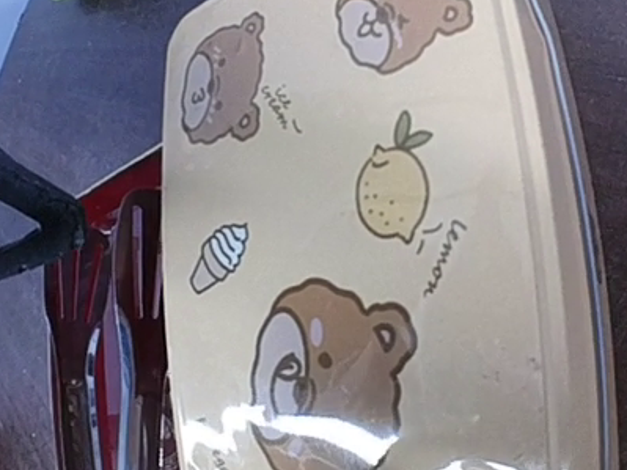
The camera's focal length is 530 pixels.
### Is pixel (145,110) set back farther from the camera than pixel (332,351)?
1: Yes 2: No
1

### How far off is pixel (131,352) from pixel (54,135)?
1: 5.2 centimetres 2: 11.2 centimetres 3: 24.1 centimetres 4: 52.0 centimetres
3

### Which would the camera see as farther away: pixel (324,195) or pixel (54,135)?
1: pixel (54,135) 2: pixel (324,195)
1

